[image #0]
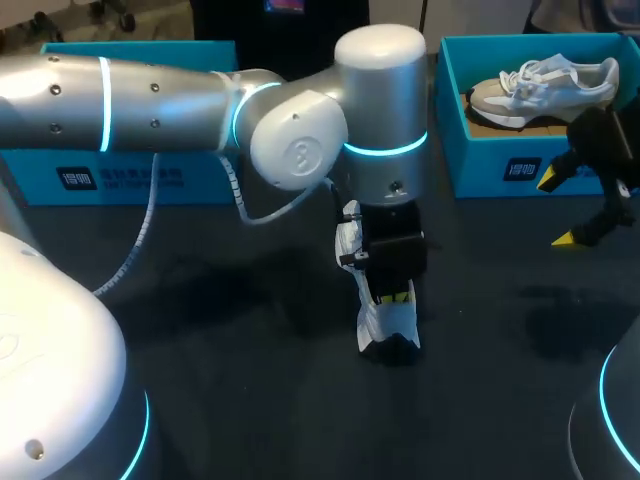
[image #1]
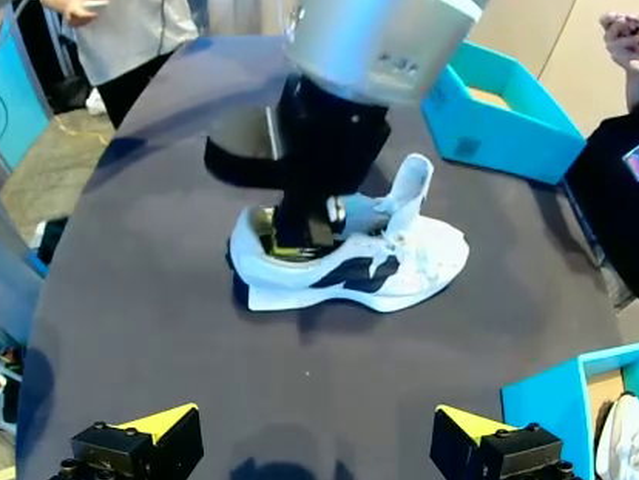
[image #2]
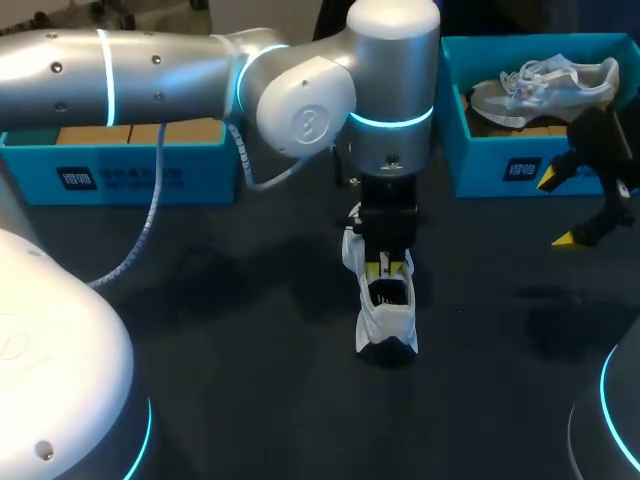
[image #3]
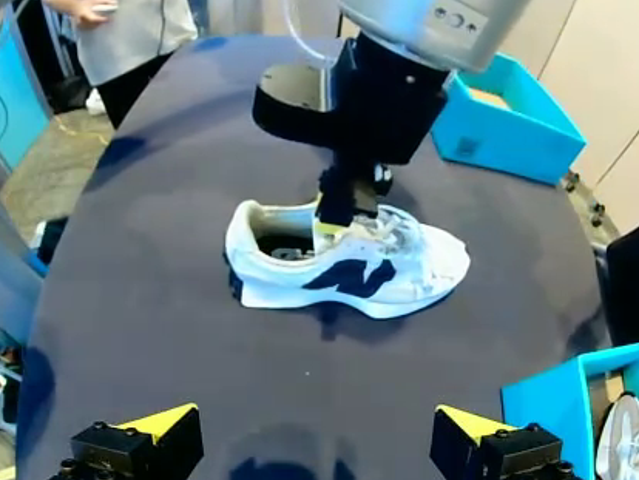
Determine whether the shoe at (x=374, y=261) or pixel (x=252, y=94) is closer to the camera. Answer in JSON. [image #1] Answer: {"answer": "shoe at (x=374, y=261)"}
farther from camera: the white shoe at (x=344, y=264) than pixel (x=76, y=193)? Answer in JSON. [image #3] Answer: {"answer": false}
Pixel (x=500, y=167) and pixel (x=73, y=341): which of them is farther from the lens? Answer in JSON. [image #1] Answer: {"answer": "pixel (x=500, y=167)"}
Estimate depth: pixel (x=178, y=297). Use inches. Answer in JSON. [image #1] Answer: {"answer_in": 14.5}
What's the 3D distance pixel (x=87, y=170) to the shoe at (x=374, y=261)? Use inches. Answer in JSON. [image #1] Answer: {"answer_in": 76.1}
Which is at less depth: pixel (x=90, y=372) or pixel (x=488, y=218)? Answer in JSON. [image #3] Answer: {"answer": "pixel (x=90, y=372)"}
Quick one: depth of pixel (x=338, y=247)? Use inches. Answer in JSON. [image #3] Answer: {"answer_in": 12.0}
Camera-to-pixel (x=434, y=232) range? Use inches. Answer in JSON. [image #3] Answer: {"answer_in": 14.8}
